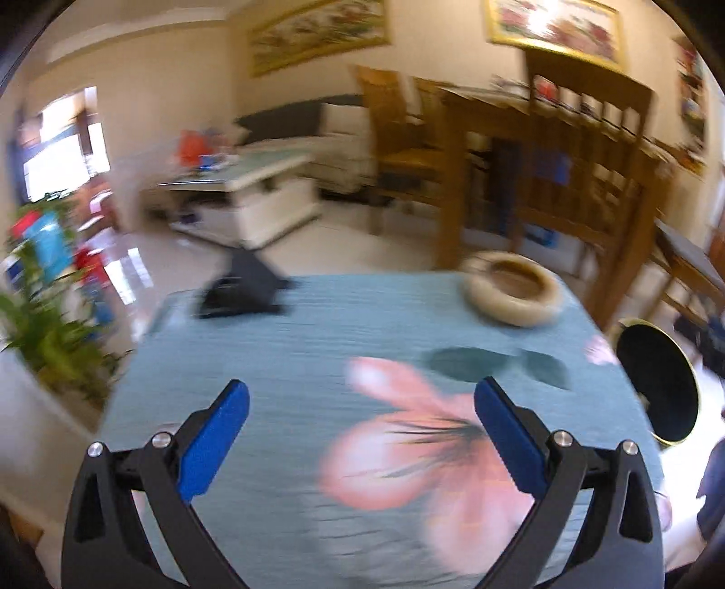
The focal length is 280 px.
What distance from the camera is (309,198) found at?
1629 millimetres

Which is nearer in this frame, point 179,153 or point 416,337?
point 416,337

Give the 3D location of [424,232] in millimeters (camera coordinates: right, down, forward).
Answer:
(337, -375, 1475)

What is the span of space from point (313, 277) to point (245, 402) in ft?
0.937

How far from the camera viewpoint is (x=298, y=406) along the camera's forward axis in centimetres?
23.8

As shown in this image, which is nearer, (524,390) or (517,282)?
(524,390)

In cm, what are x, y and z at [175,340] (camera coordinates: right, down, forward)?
(-24.8, 5.2, 30.4)

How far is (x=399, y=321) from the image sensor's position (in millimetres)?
314

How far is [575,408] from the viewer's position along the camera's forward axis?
0.200m

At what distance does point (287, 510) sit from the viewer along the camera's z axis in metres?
0.162

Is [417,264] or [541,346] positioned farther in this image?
[417,264]

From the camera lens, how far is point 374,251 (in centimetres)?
134.8

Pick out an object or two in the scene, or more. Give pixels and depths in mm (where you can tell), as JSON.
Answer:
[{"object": "beige round ashtray", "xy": [512, 295]}, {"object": "blue floral tablecloth", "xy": [317, 345], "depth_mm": 292}, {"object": "black stand", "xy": [245, 290], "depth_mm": 305}, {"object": "potted plant", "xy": [41, 326]}]

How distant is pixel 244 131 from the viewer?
2.723 meters

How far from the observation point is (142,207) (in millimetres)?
2319

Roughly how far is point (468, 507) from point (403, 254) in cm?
122.2

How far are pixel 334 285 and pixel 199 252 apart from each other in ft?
5.271

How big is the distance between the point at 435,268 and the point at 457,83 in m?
1.787
